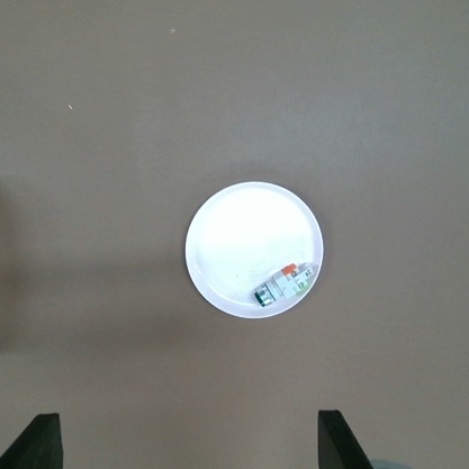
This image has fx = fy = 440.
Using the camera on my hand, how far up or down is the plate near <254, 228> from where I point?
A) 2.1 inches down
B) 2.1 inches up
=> B
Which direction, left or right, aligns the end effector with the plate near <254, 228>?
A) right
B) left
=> A
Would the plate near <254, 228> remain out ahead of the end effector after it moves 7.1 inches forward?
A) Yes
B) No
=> A
